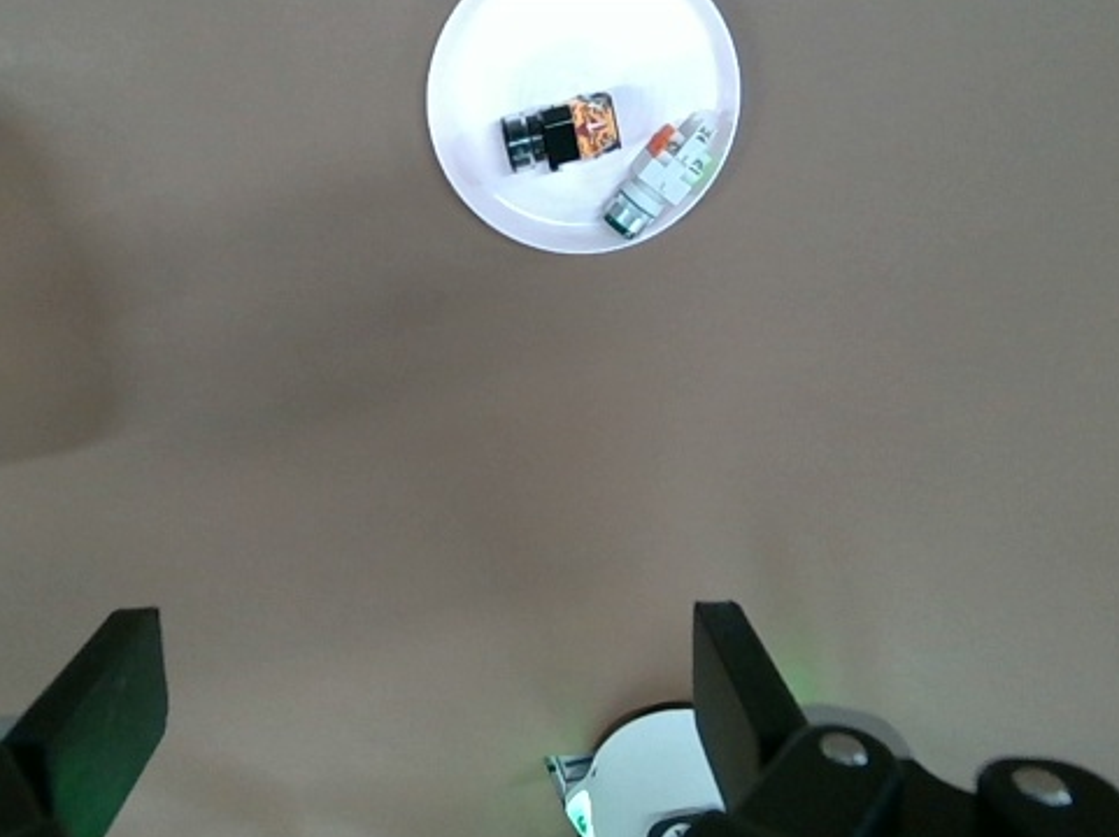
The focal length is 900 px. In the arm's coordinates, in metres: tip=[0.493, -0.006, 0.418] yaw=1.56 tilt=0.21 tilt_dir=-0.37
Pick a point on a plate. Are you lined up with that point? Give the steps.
Plate: at (554, 15)
Where the gripper would land: (511, 183)
Offset right in the image ≈ 0.026 m
Offset up in the image ≈ 0.100 m
Image right, in the arm's axes = (cos(yaw), sin(yaw)) = (cos(1.56), sin(1.56)) = (0.011, 1.000)
Image up, in the arm's axes = (-sin(yaw), cos(yaw)) = (-1.000, 0.011)
Move = offset right · image right + offset up · image up = 0.026 · (0.011, 1.000) + 0.100 · (-1.000, 0.011) = (-0.100, 0.027) m
New position = tip + move = (0.493, -0.006) + (-0.100, 0.027) = (0.393, 0.021) m
Length of the move = √((-0.100)² + 0.027²) = 0.104 m
Lined up (within 0.02 m)? 0.104 ≥ 0.02, so no
